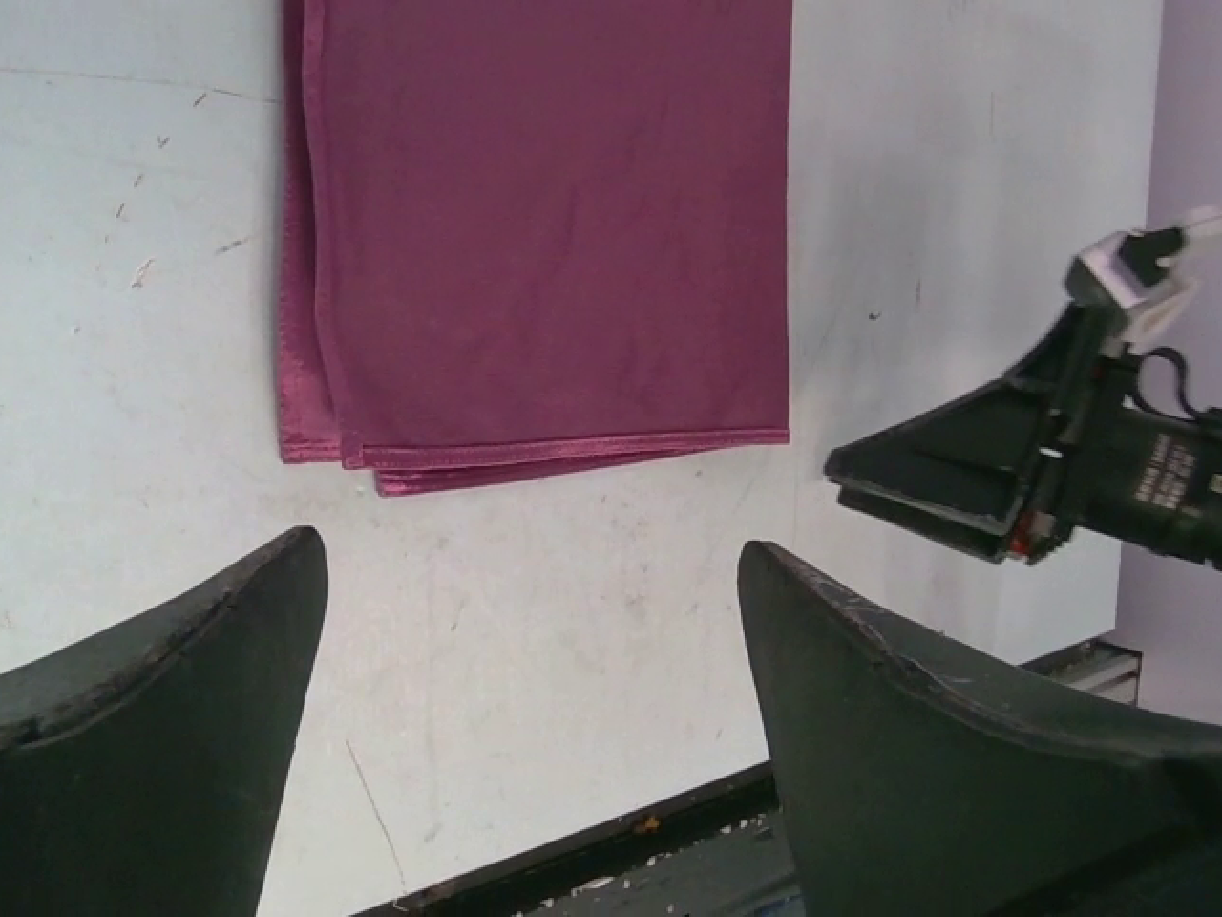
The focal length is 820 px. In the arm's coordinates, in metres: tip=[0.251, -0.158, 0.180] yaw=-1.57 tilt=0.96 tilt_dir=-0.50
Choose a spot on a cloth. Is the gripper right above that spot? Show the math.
Cloth: at (535, 234)
Spot straight below the gripper: (264, 483)
Error right in the image ≈ 0.112 m
Error up in the image ≈ 0.097 m
Image right, in the arm's axes = (cos(yaw), sin(yaw)) = (cos(-1.57), sin(-1.57)) = (0.001, -1.000)
Image up, in the arm's axes = (-sin(yaw), cos(yaw)) = (1.000, 0.001)
Move = error right × image right + error up × image up = 0.112 × (0.001, -1.000) + 0.097 × (1.000, 0.001) = (0.097, -0.112) m
New position = tip + move = (0.251, -0.158) + (0.097, -0.112) = (0.348, -0.270) m
Length of the move = √(0.097² + (-0.112)²) = 0.148 m
Lined up (within 0.02 m)? 0.148 ≥ 0.02, so no
